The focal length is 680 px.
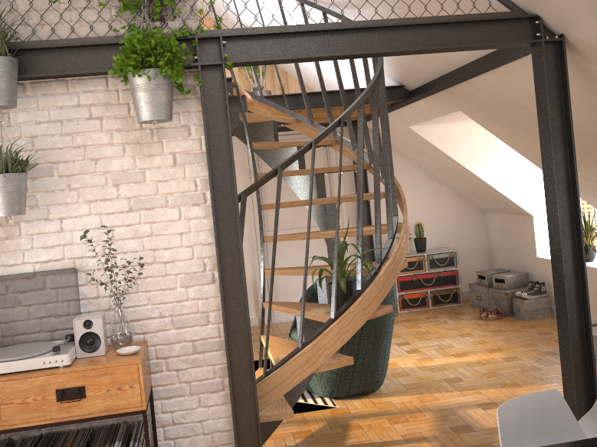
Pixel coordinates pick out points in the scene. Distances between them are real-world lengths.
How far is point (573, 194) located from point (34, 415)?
3021mm

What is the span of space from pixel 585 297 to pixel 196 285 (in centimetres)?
218

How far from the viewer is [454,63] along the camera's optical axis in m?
5.03

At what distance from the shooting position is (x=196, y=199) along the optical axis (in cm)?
359

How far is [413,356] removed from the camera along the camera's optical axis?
634cm

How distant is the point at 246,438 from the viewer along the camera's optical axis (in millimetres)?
3640

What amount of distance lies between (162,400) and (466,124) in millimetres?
5026

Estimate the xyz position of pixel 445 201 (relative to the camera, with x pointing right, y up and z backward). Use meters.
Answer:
(1.89, 0.28, -8.75)

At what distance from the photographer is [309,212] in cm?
389

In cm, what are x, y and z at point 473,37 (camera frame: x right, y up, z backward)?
(98, 104, -374)

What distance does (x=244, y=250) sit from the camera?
27.5 ft

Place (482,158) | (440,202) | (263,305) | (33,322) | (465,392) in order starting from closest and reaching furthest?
(33,322), (263,305), (465,392), (482,158), (440,202)

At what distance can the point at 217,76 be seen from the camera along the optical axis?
11.6ft

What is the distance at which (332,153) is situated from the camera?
847 centimetres

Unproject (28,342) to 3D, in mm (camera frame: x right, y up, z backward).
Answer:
(-1359, -599, -3452)

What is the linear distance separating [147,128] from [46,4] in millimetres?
809

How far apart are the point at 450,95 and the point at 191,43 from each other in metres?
2.86

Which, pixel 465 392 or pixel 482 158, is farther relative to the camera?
pixel 482 158

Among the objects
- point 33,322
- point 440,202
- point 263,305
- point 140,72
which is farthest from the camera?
point 440,202

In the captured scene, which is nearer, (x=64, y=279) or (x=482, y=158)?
(x=64, y=279)

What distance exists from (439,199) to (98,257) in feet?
19.9

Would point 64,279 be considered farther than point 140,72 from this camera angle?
Yes

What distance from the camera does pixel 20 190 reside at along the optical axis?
324 cm
